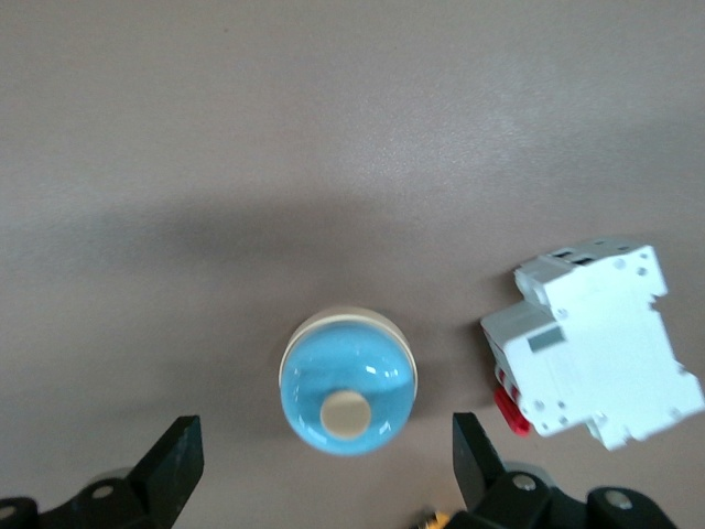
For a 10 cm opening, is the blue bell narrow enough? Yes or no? yes
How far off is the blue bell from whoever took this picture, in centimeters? roughly 16.7 cm
